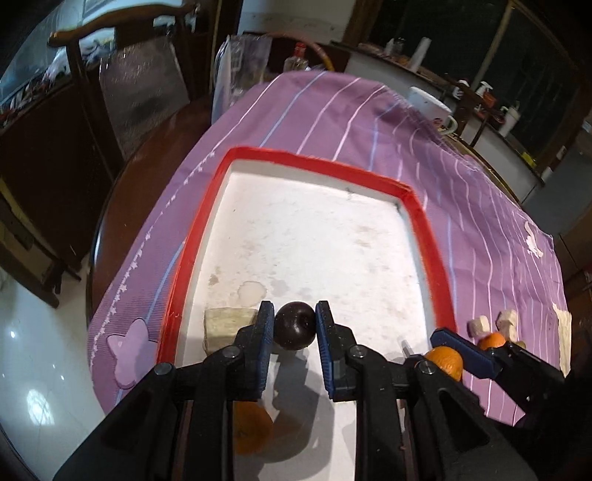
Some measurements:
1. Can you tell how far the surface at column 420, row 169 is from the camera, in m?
0.303 meters or so.
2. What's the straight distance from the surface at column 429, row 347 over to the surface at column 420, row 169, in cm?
Around 26.7 centimeters, point to point.
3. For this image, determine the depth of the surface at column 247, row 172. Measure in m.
Somewhere near 0.217 meters.
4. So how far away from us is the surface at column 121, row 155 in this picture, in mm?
Maybe 383 millimeters.
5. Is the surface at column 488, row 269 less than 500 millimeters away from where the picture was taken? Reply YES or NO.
YES
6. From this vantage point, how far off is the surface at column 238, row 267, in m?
I'd estimate 0.166 meters.
